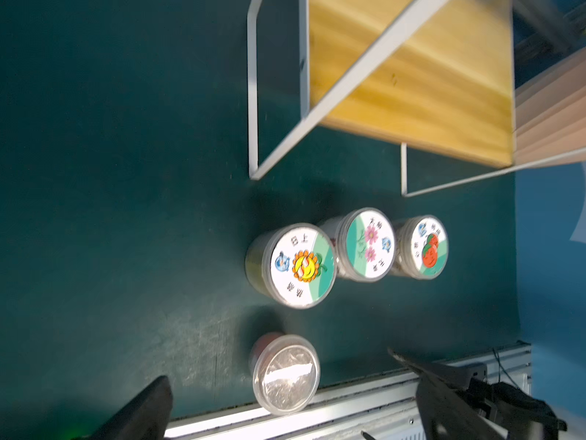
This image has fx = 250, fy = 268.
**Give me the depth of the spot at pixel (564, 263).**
54.9 cm

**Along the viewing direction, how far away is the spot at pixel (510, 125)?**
31.4 cm

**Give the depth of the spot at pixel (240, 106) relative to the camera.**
32.7 cm

